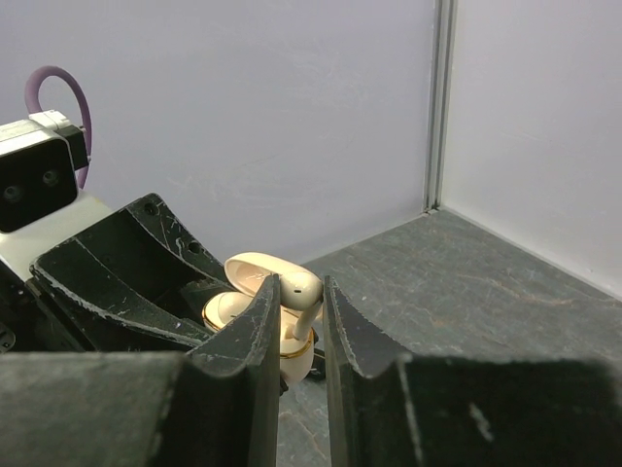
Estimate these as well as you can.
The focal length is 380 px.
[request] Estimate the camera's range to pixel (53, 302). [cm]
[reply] 18.2 cm
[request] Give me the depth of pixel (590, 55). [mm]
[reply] 552 mm
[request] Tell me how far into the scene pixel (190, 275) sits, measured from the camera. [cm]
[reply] 20.0 cm
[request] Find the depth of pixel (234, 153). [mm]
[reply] 677 mm
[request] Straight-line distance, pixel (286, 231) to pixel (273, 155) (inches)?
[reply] 6.6 in
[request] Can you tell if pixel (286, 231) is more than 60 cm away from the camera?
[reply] Yep
